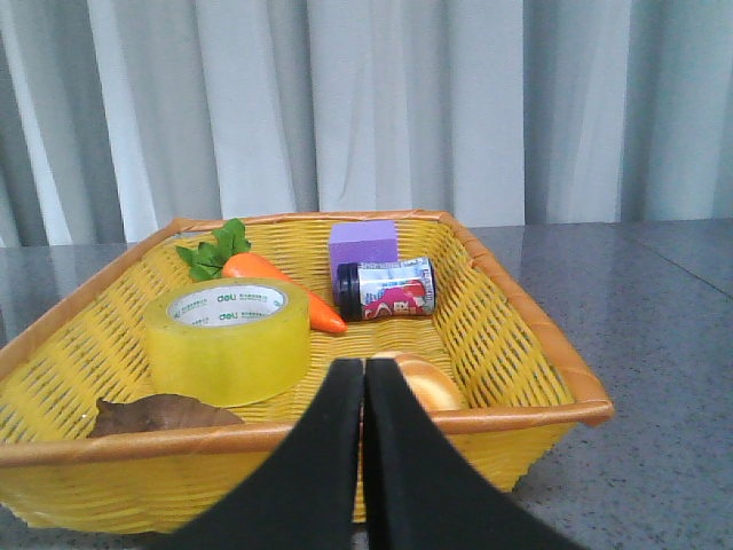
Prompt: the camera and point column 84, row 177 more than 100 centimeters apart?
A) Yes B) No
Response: B) No

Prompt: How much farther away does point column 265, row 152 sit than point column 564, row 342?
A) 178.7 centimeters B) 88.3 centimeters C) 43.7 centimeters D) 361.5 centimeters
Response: C) 43.7 centimeters

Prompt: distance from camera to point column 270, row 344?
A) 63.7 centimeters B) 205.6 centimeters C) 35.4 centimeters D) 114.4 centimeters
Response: C) 35.4 centimeters

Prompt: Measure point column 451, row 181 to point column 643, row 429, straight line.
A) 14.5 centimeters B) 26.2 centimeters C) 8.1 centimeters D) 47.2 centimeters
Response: D) 47.2 centimeters

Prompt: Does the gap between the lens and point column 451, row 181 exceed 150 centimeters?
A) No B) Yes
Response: A) No

